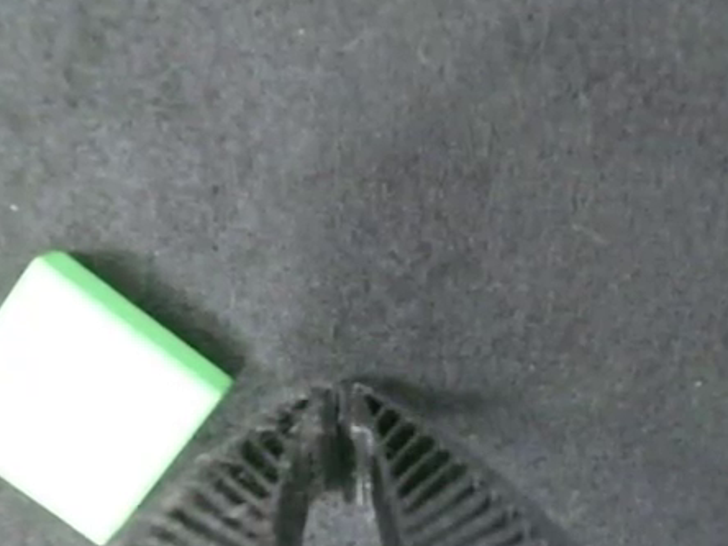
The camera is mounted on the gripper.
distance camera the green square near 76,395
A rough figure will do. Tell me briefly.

It's roughly 118 millimeters from the lens.

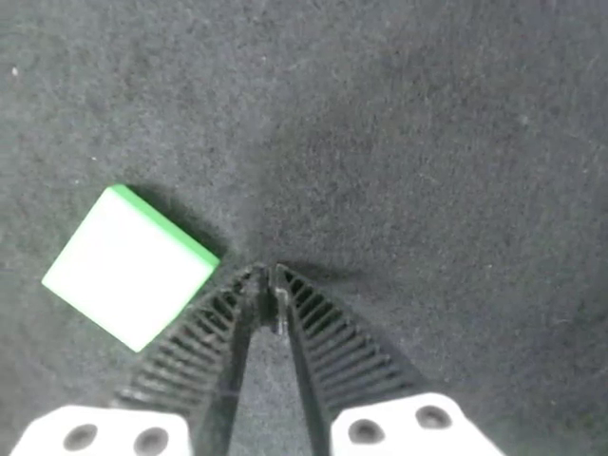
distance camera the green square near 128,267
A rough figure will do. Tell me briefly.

It's roughly 117 millimeters from the lens.

